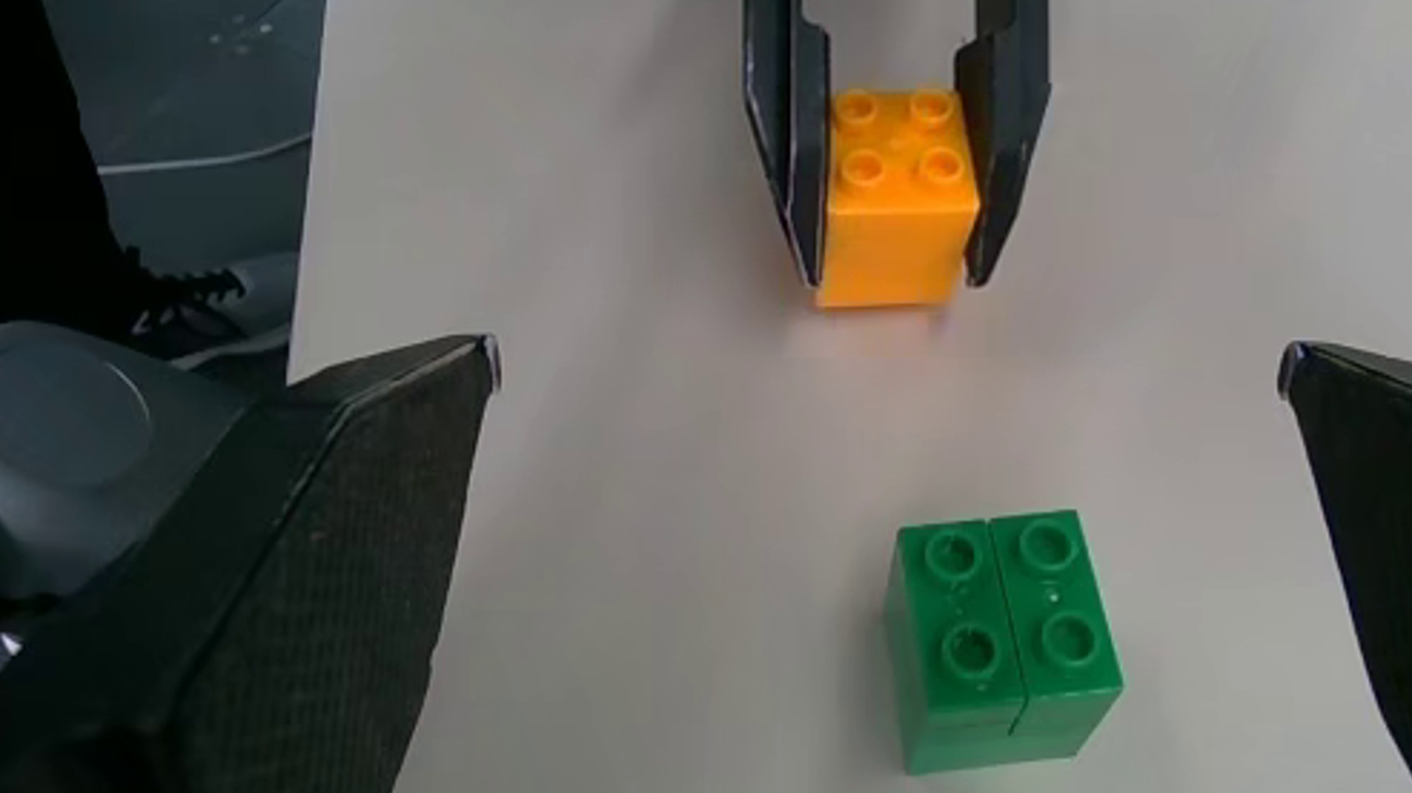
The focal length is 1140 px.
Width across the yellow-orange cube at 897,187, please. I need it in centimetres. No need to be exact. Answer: Measured across, the yellow-orange cube at 897,187 comes to 3 centimetres.
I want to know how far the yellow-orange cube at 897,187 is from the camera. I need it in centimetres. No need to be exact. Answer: The distance from the camera to the yellow-orange cube at 897,187 is 22 centimetres.
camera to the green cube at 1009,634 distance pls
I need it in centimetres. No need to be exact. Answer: From the viewpoint of this photo, the green cube at 1009,634 is 17 centimetres away.
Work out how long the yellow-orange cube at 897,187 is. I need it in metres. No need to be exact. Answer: In the real world, the longest dimension of the yellow-orange cube at 897,187 is about 0.04 metres.
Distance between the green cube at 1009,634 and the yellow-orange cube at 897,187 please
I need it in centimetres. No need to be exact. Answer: distance from the green cube at 1009,634 to the yellow-orange cube at 897,187 is roughly 9 centimetres
